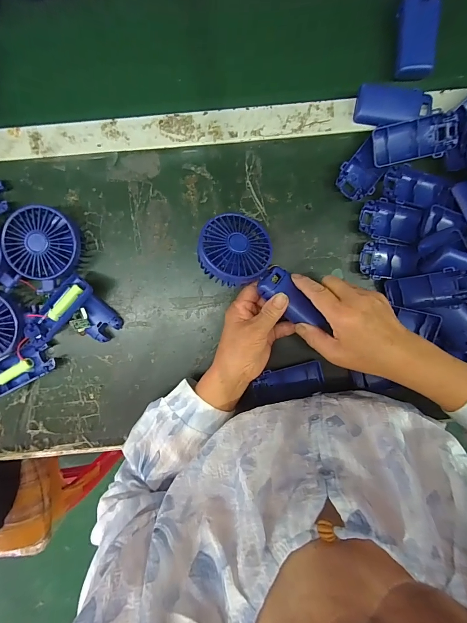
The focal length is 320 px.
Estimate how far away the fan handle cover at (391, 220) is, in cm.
41.1
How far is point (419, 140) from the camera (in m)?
0.38
